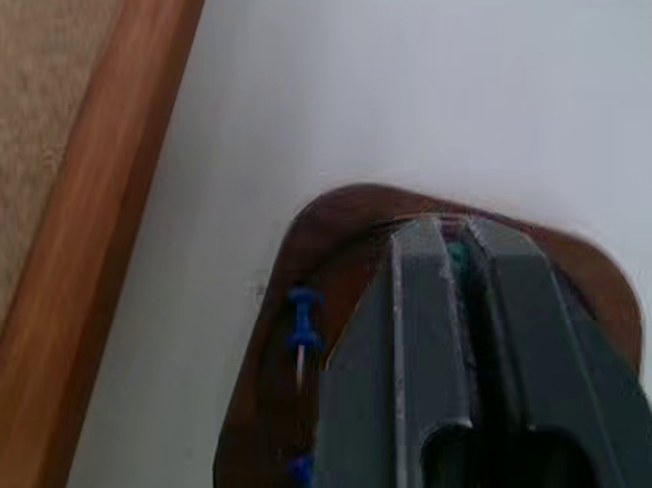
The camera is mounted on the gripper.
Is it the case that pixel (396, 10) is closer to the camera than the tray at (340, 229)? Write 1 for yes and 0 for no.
0

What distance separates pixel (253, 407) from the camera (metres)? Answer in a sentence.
Pixel (253, 407) is at a depth of 0.141 metres.

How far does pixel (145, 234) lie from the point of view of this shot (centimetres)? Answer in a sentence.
The distance from the camera to pixel (145, 234) is 15.9 centimetres.

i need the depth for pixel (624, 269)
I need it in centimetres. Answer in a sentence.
The distance between the lens and pixel (624, 269) is 16.1 centimetres.

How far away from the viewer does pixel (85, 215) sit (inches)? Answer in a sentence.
Pixel (85, 215) is at a depth of 5.9 inches.

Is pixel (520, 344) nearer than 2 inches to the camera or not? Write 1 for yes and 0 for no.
0

